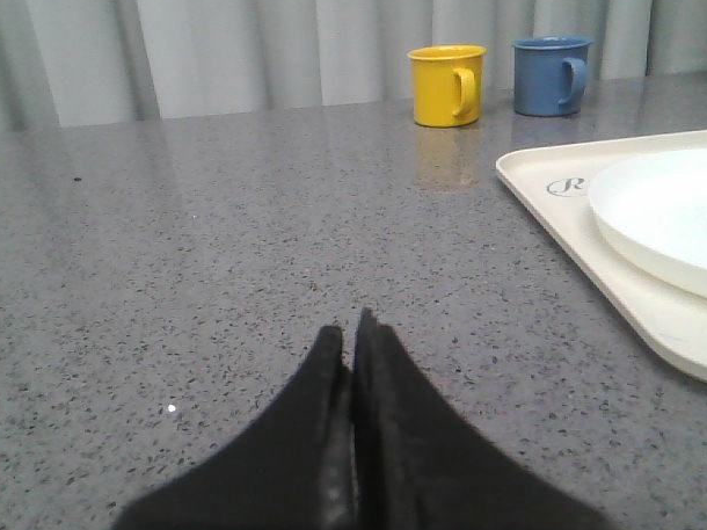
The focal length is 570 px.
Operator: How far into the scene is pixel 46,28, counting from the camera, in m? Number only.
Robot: 0.640
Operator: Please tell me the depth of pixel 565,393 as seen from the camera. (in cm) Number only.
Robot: 21.7
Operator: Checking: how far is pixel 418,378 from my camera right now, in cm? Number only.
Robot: 9.6
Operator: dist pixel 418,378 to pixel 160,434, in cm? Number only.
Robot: 15.2
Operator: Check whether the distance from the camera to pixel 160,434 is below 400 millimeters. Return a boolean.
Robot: true
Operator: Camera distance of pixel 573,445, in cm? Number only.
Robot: 19.4
